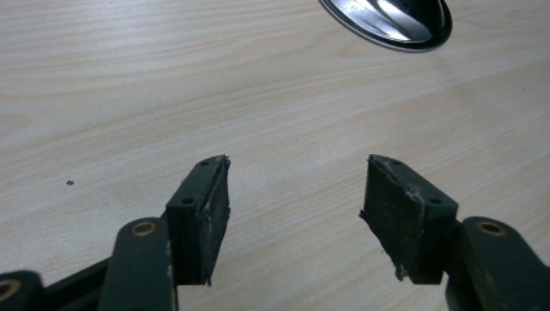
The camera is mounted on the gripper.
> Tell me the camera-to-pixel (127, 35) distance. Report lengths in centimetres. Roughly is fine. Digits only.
18
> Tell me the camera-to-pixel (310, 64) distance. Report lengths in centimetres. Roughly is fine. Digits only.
21
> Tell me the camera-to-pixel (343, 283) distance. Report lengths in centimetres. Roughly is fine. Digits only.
14
